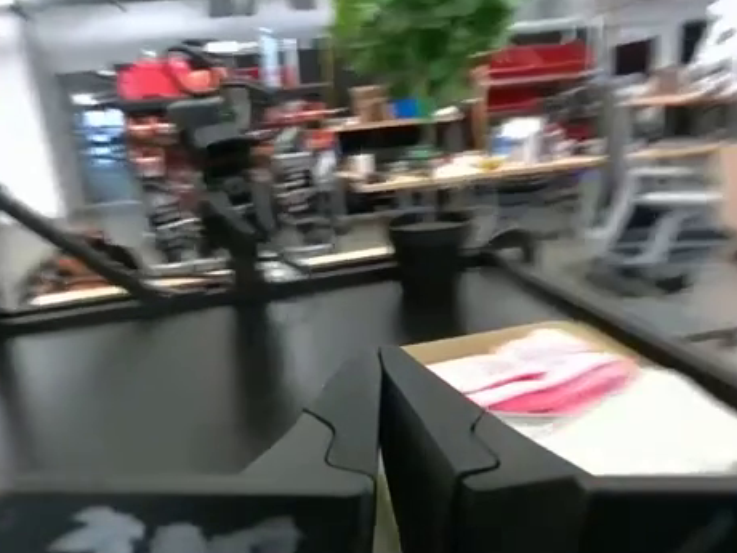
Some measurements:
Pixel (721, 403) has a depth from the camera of 0.4 metres.
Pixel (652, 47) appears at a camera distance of 4.2 metres.
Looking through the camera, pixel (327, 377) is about 0.5 metres away.
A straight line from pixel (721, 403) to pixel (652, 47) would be 4.6 metres long.
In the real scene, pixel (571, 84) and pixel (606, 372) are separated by 4.3 metres, point to point.
